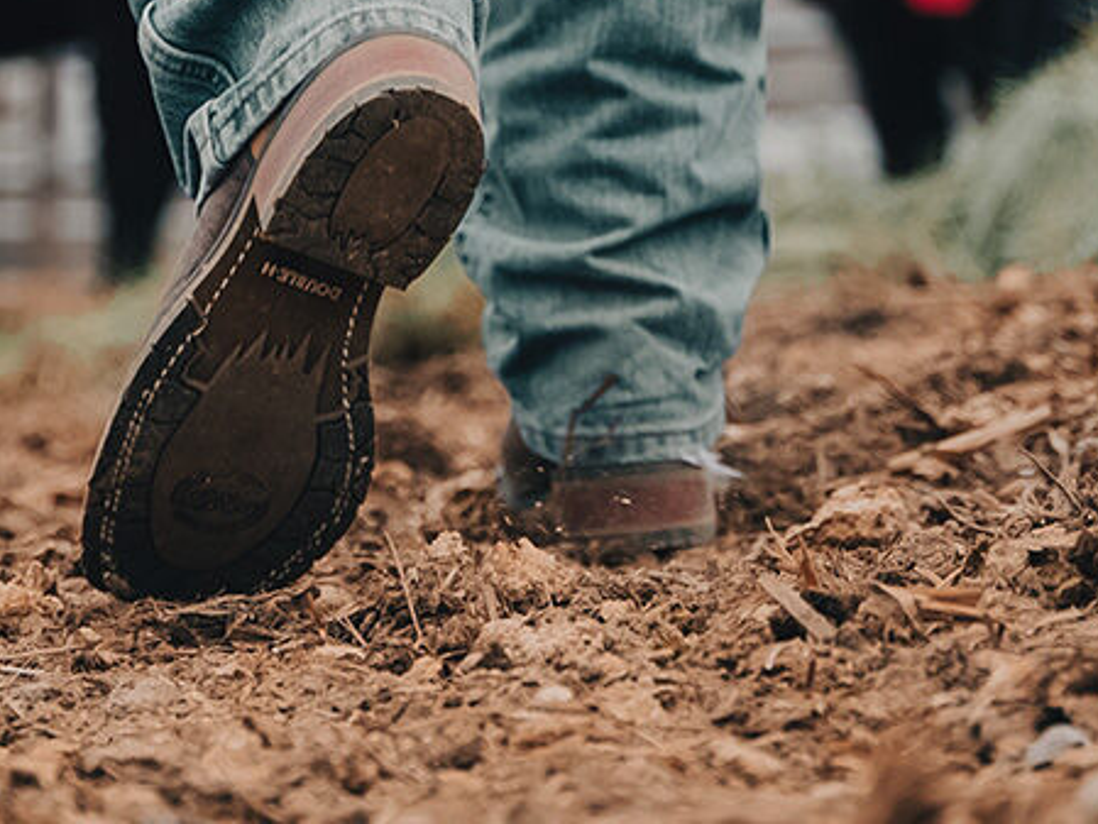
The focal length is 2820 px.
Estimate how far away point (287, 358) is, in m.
1.430
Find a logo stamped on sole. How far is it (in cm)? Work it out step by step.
Pixel: (221, 500)
Edges: (172, 502), (267, 500)
Apparent size = sqrt((267 - 172)^2 + (502 - 500)^2) = 95 px
True size ≈ 4.9 cm
Depth = focal length * true size / apparent size = 2820 * 4.9 / 95 = 145.5 cm
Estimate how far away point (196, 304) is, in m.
1.407
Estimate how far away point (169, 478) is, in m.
1.440
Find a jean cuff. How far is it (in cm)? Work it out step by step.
Pixel: (289, 74)
Edges: (184, 147), (434, 11)
Apparent size = sqrt((434 - 184)^2 + (147 - 11)^2) = 285 px
True size ≈ 14.2 cm
Depth = focal length * true size / apparent size = 2820 * 14.2 / 285 = 140.5 cm
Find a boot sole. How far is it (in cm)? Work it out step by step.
Pixel: (275, 355)
Edges: (147, 595), (421, 86)
Apparent size = sqrt((421 - 147)^2 + (595 - 86)^2) = 578 px
True size ≈ 29.1 cm
Depth = focal length * true size / apparent size = 2820 * 29.1 / 578 = 142.0 cm
